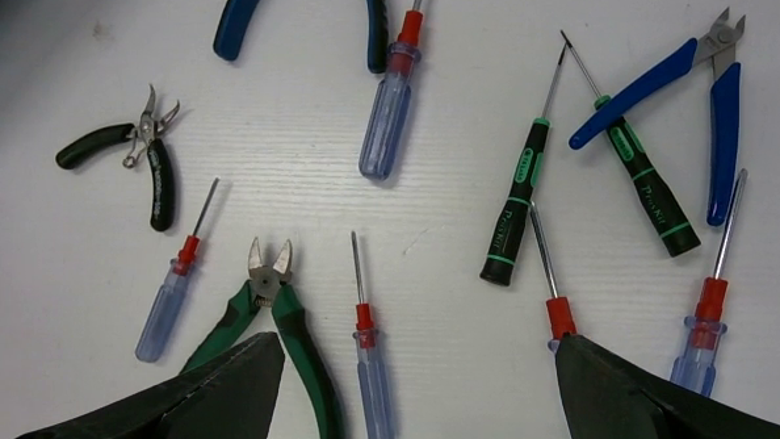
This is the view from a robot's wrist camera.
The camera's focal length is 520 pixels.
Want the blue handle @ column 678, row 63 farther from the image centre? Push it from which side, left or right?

left

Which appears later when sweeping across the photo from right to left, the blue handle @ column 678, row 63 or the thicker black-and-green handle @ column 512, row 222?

the thicker black-and-green handle

